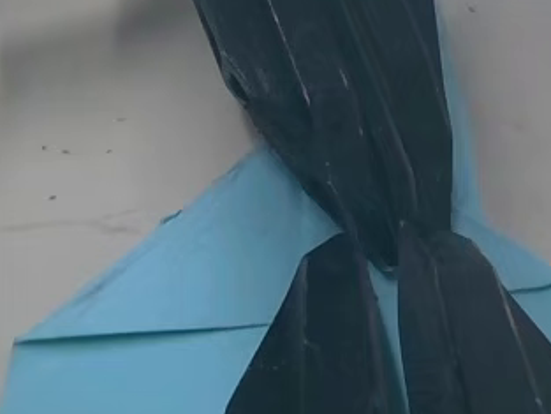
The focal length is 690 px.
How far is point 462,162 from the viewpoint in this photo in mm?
122

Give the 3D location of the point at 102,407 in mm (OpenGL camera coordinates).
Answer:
(-26, -30, -106)

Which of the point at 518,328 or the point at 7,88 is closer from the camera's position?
the point at 518,328

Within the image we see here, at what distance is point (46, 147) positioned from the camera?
13.8 centimetres

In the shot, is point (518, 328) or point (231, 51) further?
point (231, 51)

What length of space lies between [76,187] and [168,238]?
2.4 centimetres

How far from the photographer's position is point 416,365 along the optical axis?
0.234 ft

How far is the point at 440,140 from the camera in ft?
0.34

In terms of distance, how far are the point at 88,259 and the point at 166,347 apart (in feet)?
0.08

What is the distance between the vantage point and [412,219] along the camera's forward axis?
0.330 ft

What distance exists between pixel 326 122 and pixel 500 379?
49 millimetres

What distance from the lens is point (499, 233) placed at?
0.11 meters

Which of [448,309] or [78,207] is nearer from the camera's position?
[448,309]

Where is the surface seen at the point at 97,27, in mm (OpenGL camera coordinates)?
(-40, 40, -157)

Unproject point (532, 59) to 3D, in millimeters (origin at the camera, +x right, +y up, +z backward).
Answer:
(53, 31, -138)

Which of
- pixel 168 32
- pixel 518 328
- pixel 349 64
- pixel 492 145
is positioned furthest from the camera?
pixel 168 32

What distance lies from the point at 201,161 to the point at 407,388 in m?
0.07

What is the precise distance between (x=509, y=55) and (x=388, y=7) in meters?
0.04

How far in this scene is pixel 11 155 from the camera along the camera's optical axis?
0.454 ft

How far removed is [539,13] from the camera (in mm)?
146

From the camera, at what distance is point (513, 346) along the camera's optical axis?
6.9 centimetres

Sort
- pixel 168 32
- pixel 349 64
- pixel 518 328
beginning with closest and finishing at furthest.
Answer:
1. pixel 518 328
2. pixel 349 64
3. pixel 168 32
